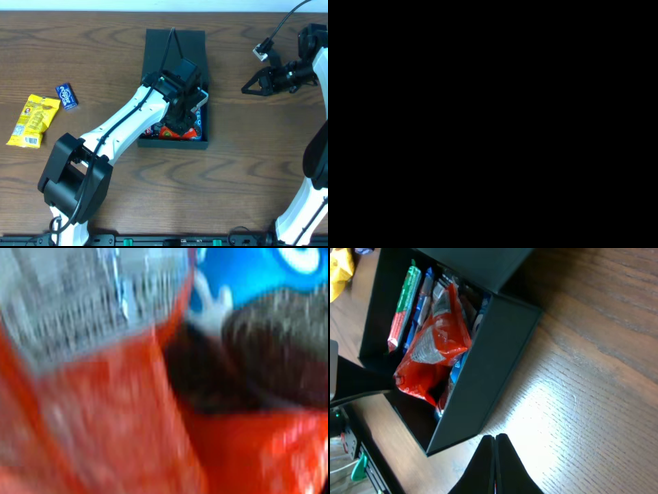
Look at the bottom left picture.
Quick one: depth of pixel (77, 387)? Answer in m. Number only. 0.093
If I'm looking through this camera, how far away is the Oreo packet at (280, 248)? Answer in m. Number only. 0.123
Estimate how far from the lens the red packet at (51, 346) is. Answer in m. Number only. 0.092
